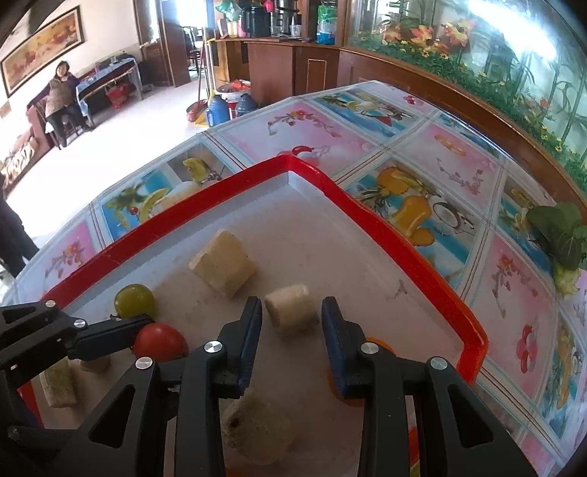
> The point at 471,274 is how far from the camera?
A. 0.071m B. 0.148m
B
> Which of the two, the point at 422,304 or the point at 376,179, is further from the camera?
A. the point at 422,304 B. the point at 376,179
B
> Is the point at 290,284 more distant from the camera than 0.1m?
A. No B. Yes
B
